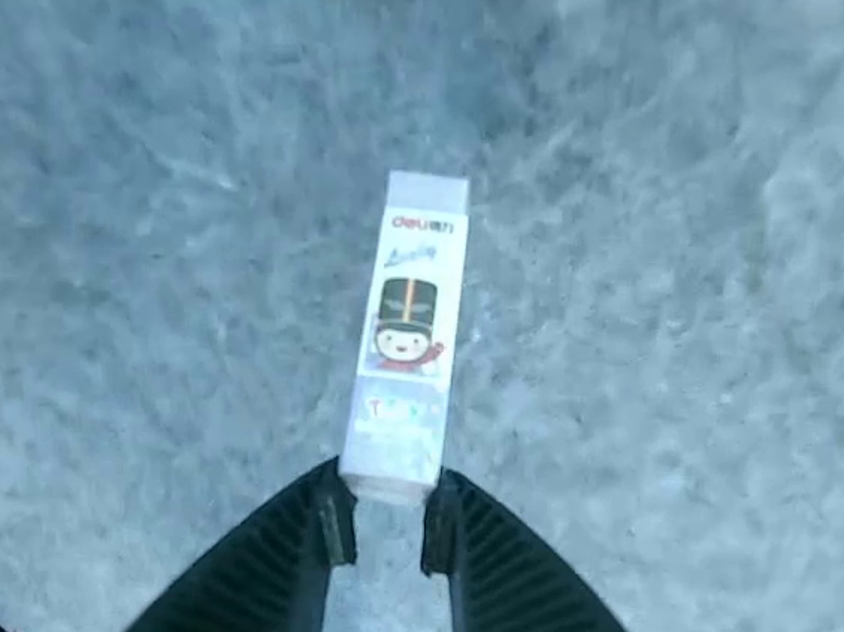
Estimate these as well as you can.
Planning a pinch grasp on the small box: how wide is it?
1.6 cm
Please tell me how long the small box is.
6.0 cm
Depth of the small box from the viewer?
11.5 cm
